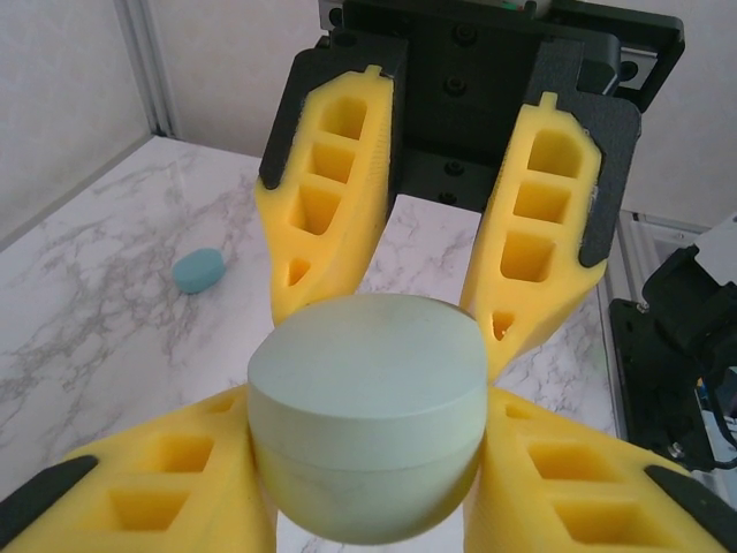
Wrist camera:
Q1. If a printer prints this photo starting from its bottom edge, which of the teal oval pebble or the lid gets printed first?
A. the teal oval pebble B. the lid
A1. B. the lid

Q2. If you swept your eyes up from the bottom edge of the picture, which of the lid or the teal oval pebble would you come to first?
A. the teal oval pebble B. the lid
A2. B. the lid

Q3. Moving the teal oval pebble and the lid only sideways so that one eclipses the other as seen from the camera, which does the eclipsing, the teal oval pebble or the lid?
A. the teal oval pebble B. the lid
A3. B. the lid

Q4. Suppose the picture is rotated 270 degrees clockwise. Is the teal oval pebble then in the bottom or top half?
A. bottom B. top
A4. A. bottom

Q5. Suppose each object is pasted where the other one was. Is the teal oval pebble now to the left or right of the lid?
A. right B. left
A5. A. right

Q6. A robot ignoring depth compares the image sizes of the lid and the teal oval pebble. Would it underestimate or overestimate the true size of the lid relative to the teal oval pebble?
A. underestimate B. overestimate
A6. B. overestimate

